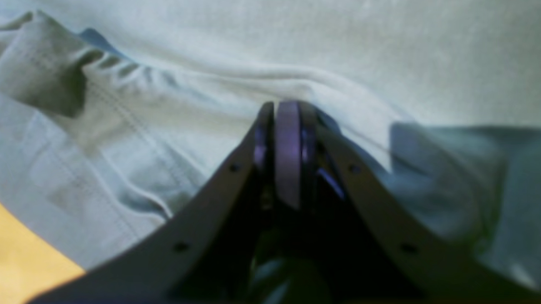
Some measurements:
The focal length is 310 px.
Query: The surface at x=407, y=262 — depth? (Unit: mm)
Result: Around 54 mm.
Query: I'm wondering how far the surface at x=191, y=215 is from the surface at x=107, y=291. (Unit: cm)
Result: Somewhere around 2.1 cm.
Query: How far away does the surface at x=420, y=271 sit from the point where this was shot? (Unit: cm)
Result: Somewhere near 5.2 cm.
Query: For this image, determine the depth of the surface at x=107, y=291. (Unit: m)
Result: The surface at x=107, y=291 sits about 0.050 m away.
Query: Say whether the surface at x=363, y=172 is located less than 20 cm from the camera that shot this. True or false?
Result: true
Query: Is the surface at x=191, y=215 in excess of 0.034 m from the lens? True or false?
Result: true
